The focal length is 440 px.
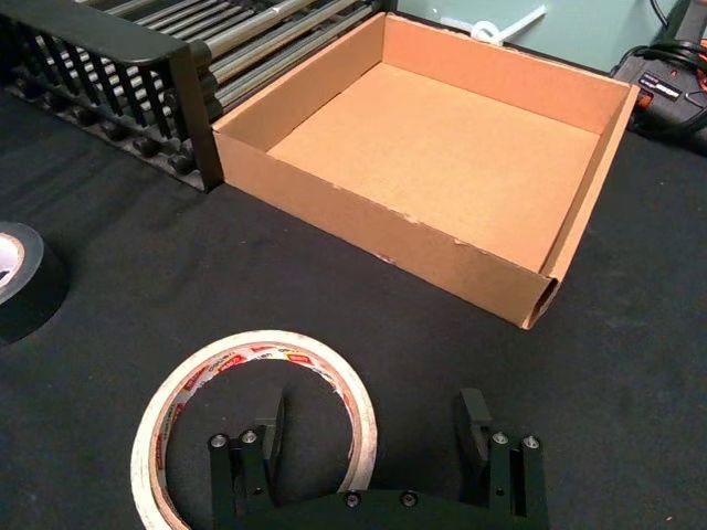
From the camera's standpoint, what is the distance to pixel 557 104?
1.053 ft

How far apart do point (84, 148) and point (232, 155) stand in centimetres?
12.1

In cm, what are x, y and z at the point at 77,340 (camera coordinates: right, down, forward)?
(-12.9, 3.2, 19.9)

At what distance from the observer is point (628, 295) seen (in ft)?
0.739

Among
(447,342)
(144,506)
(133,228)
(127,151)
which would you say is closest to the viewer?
(144,506)

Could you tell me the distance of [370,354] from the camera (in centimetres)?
19.9

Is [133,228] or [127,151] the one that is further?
[127,151]

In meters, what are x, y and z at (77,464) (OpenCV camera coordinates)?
(-0.107, 0.075, 0.166)

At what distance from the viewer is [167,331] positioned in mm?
204

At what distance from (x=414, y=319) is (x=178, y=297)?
0.118 m

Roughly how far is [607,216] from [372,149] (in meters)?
0.154

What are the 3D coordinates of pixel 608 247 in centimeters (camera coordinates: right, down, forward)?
(14.4, -1.3, 24.6)

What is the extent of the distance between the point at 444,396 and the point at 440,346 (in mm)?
25

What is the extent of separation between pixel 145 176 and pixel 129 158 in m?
0.024

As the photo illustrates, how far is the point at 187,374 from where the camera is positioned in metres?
0.182

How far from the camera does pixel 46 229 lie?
243 mm

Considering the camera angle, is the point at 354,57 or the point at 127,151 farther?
the point at 354,57

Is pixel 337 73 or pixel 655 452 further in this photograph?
pixel 337 73

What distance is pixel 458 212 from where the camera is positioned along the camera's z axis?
10.25 inches

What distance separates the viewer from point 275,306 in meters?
0.214

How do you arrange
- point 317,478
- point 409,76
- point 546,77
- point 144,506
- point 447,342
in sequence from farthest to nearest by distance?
point 409,76 > point 546,77 > point 447,342 > point 317,478 > point 144,506

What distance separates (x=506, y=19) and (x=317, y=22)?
209 mm

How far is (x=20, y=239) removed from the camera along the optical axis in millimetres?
205
